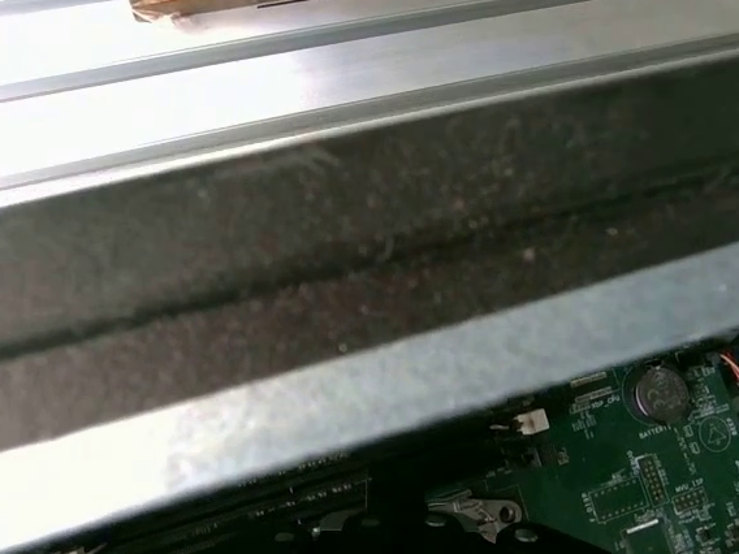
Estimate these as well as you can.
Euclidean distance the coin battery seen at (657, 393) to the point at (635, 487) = 0.03 m
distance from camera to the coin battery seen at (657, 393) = 0.18 m
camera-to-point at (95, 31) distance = 0.21 m
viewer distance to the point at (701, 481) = 0.18 m
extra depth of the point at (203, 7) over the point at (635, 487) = 0.04 m
